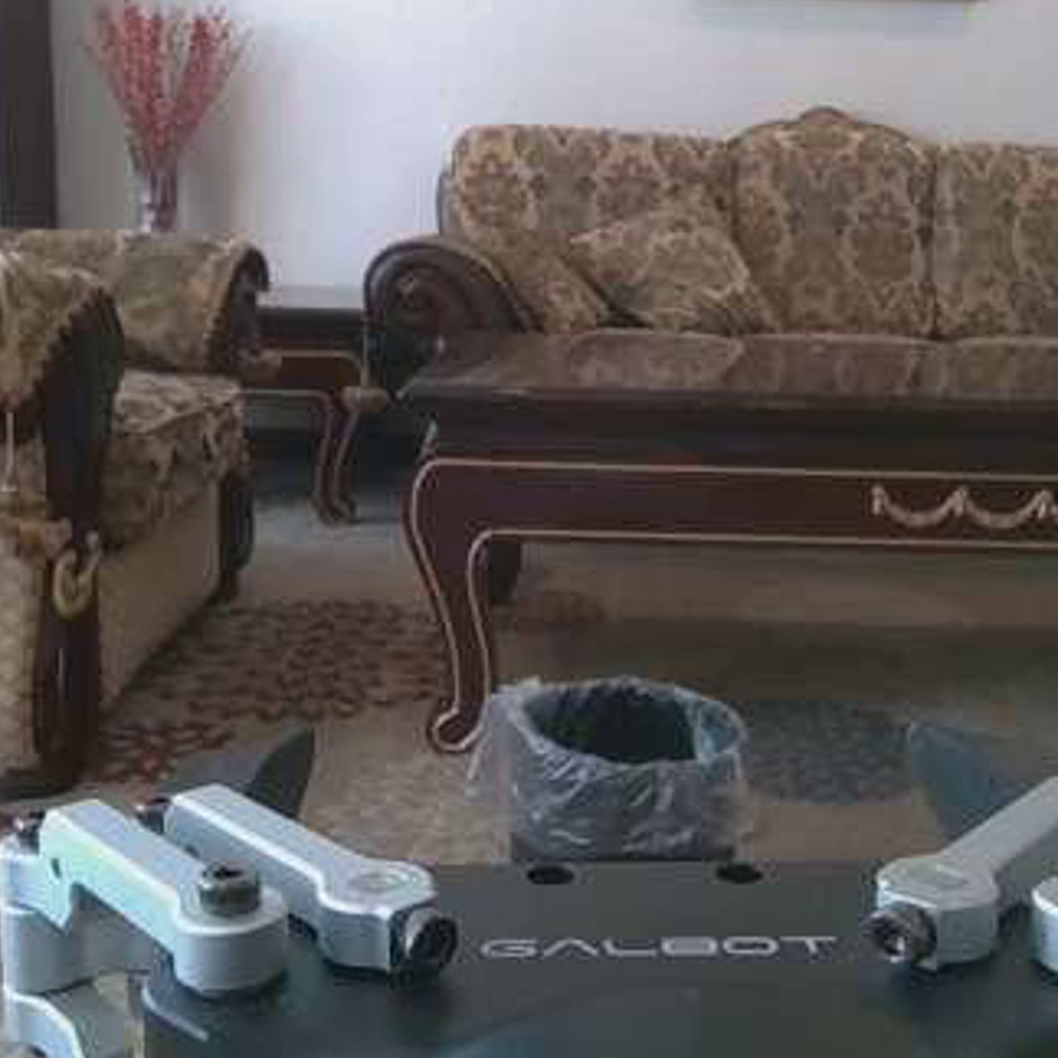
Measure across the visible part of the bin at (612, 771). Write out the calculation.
Real size ≈ 25.0 cm
Opposite edges: (473, 778), (744, 765)
Size in pixels = √((744 − 473)² + (778 − 765)²) = 271 px
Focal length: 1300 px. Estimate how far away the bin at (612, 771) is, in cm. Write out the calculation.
Distance = focal length × real size / size in pixels = 1300 × 25.0 / 271 = 119.9 cm
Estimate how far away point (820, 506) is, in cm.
171.1
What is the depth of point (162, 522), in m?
1.970
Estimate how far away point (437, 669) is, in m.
2.105
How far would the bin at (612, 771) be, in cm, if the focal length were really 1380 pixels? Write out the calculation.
Distance = focal length × real size / size in pixels = 1380 × 25.0 / 271 = 127.3 cm
